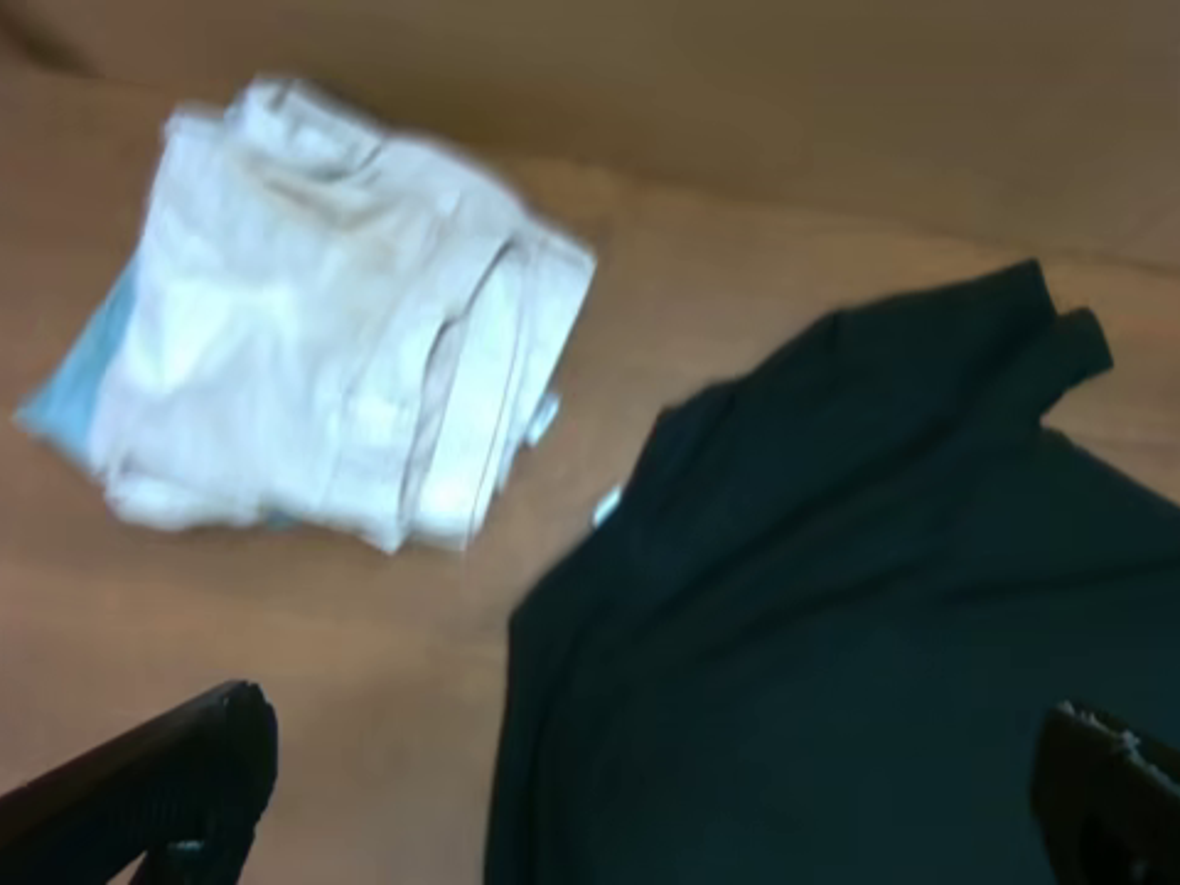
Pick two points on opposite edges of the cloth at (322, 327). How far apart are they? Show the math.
Physical size: about 26.8 cm
Endpoints: (224, 521), (418, 140)
Size in pixels = sqrt((418 - 224)^2 + (521 - 140)^2) = 428 px
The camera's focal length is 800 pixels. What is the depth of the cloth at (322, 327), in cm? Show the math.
Depth = focal length * physical size / size in pixels = 800 * 26.8 / 428 = 50.1 cm
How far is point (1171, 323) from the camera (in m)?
0.639
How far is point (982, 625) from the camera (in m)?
0.542
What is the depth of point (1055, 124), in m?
0.511
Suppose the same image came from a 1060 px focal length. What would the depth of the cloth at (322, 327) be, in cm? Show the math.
Depth = focal length * physical size / size in pixels = 1060 * 26.8 / 428 = 66.4 cm
